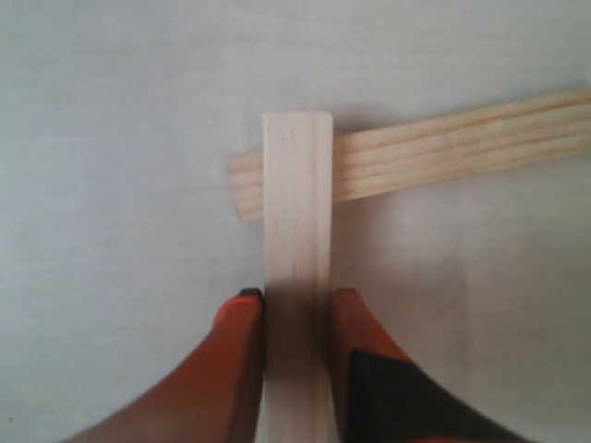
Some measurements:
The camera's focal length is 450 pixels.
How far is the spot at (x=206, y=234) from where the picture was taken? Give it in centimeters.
Close to 13.5 cm.
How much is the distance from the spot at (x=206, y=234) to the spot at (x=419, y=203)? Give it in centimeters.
About 6.4 cm, straight-line.
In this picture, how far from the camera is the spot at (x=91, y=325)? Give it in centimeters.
The spot at (x=91, y=325) sits about 13.6 cm away.
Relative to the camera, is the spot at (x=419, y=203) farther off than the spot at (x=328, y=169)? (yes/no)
Yes.
